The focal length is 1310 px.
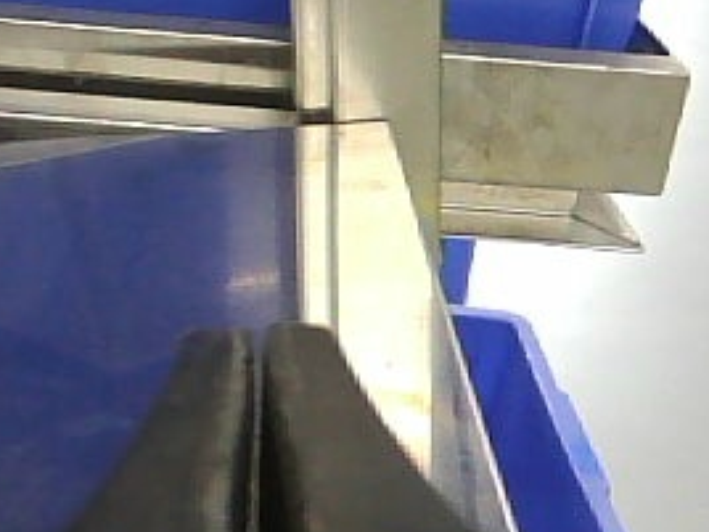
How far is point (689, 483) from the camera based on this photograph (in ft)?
5.36

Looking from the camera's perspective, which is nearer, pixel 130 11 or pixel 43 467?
pixel 43 467

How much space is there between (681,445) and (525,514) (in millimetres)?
639

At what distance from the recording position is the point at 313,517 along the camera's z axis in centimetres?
8.8

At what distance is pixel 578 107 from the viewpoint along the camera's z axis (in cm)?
65.1

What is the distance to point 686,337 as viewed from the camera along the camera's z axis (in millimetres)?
1894

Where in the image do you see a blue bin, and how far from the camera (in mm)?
(546,483), 1091 mm

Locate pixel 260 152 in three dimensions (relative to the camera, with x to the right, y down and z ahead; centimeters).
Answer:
(-4.0, -4.9, 55.9)

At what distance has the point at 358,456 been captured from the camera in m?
0.10

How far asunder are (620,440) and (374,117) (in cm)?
119.2

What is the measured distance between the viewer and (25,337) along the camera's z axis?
438mm

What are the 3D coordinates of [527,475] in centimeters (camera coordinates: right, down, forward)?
(14.1, 16.9, 112.5)

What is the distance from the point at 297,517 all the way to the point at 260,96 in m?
0.55

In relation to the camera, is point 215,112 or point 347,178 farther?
point 215,112

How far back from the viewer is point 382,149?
1.832ft

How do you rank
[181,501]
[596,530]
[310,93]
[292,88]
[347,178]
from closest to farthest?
[181,501]
[347,178]
[310,93]
[292,88]
[596,530]

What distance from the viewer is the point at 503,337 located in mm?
1233

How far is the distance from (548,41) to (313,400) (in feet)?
1.97
